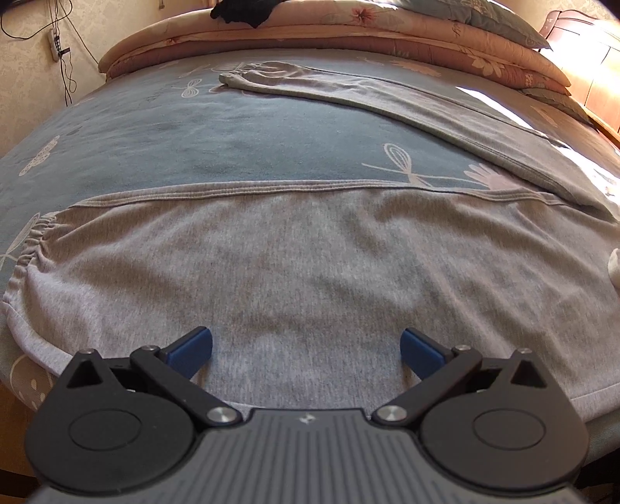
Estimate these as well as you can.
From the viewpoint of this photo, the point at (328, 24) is 71.1 cm away.
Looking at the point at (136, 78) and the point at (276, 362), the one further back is the point at (136, 78).
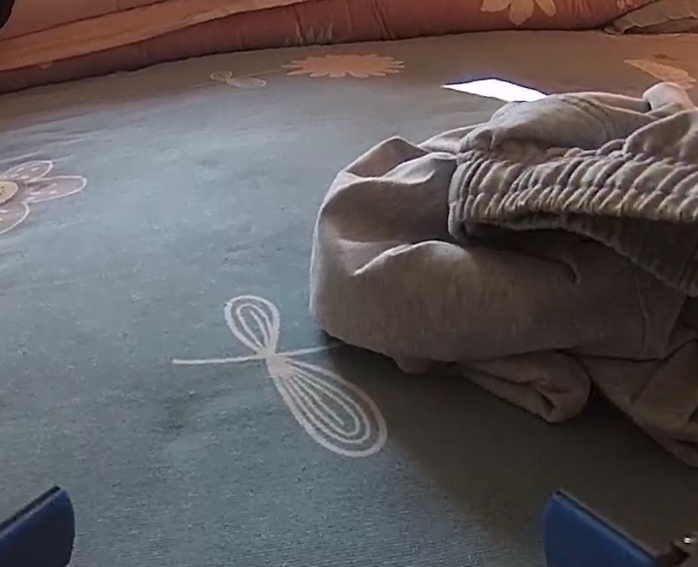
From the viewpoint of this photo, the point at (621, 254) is 24.8 cm away.
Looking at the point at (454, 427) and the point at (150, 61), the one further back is the point at (150, 61).
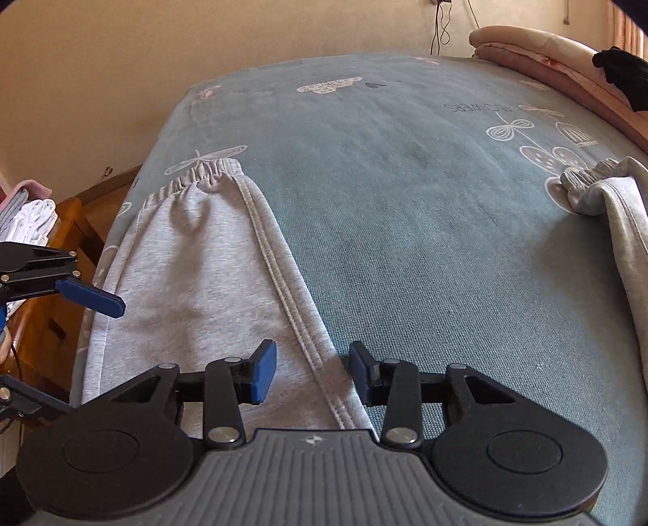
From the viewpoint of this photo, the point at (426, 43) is 111.5 cm away.
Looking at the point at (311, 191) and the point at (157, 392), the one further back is the point at (311, 191).
